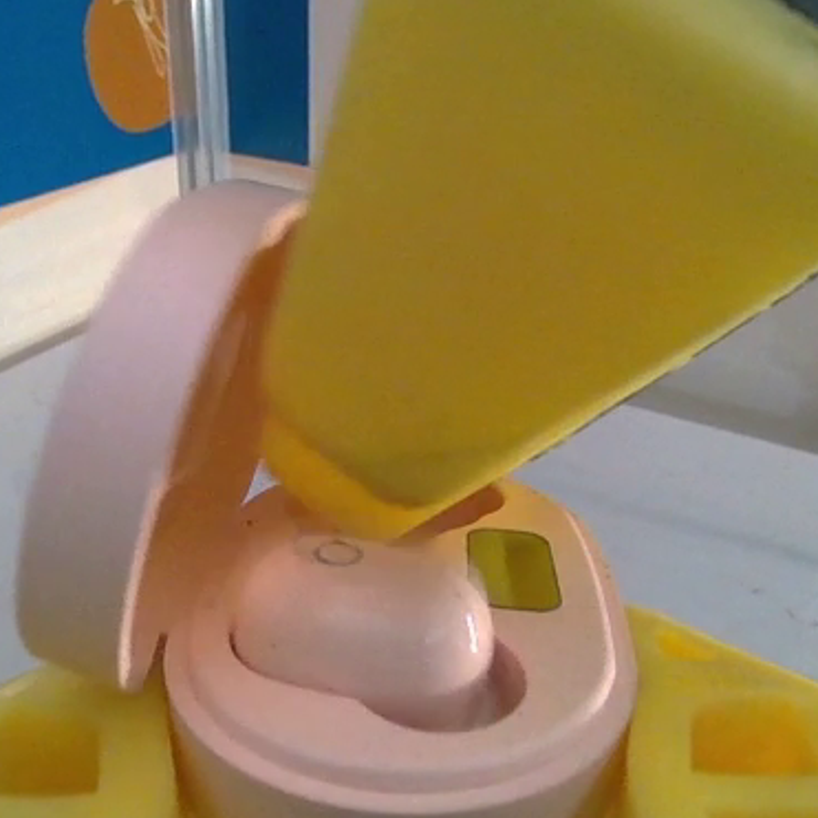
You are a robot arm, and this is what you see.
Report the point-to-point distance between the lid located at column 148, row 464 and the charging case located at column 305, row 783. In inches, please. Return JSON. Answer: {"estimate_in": 0.9}
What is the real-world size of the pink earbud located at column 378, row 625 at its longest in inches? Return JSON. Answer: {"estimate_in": 0.8}
